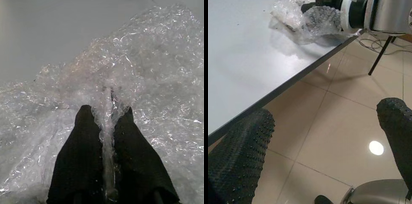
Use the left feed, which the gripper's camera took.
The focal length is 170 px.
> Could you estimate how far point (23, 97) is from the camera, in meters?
Depth: 0.131 m.
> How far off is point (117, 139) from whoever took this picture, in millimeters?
Somewhere near 64 mm.
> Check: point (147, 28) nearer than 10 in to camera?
yes
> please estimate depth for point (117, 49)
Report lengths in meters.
That's 0.125 m.
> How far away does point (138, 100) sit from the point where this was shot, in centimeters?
I'd say 10.9 cm.
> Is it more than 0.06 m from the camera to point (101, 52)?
yes
